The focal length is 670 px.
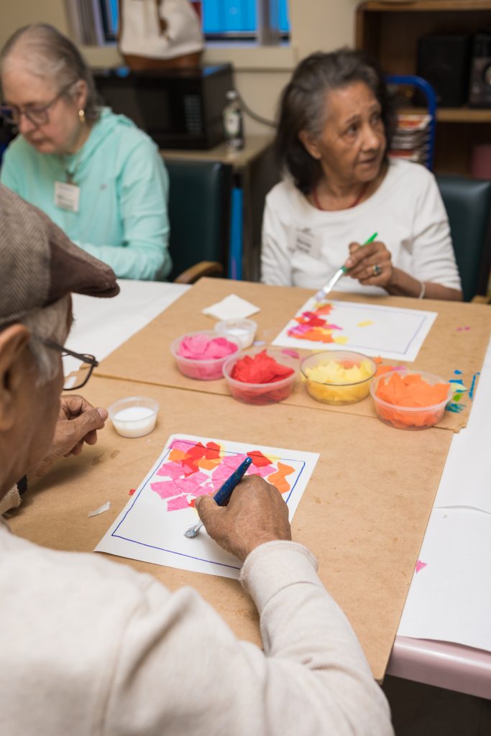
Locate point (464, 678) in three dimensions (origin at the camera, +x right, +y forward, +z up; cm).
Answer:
(27, 83, -39)

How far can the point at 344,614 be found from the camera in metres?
0.85

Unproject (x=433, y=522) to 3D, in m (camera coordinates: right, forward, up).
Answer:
(0.29, 1.03, -0.24)

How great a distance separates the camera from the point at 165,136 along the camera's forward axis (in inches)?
144

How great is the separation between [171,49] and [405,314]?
2561 mm

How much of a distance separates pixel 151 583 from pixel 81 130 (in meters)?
2.03

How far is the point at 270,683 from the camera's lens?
0.65m

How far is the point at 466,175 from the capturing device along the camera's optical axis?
3.59 m

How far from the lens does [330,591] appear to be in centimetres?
90

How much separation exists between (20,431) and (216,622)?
0.94 ft

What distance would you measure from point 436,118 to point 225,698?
3148 millimetres

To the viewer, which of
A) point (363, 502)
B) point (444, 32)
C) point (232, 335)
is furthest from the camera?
point (444, 32)

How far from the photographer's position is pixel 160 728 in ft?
1.94

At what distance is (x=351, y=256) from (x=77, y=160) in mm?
1114

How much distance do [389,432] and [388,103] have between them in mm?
1289

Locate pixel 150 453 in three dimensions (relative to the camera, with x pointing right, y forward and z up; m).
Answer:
(-0.18, 1.23, -0.16)

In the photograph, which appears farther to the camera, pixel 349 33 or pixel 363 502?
pixel 349 33

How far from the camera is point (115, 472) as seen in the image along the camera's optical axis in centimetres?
119

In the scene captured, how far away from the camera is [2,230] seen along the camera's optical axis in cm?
62

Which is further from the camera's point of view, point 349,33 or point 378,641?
point 349,33

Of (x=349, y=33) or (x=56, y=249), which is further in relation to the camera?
(x=349, y=33)

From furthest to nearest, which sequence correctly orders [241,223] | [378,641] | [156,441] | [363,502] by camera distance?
[241,223]
[156,441]
[363,502]
[378,641]

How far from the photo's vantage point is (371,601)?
0.89 metres
